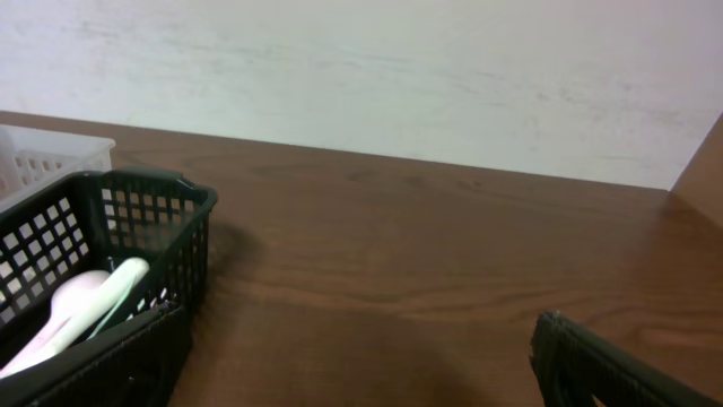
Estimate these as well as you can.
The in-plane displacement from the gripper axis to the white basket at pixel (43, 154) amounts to 30.2 centimetres to the left and 3.1 centimetres down.
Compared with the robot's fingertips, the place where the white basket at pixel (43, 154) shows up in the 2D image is higher.
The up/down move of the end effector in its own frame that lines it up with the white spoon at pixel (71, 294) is 11.1 centimetres down.
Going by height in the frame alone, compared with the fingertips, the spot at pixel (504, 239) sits higher.
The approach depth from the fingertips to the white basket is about 25.9 centimetres.
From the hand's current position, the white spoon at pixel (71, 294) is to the left.
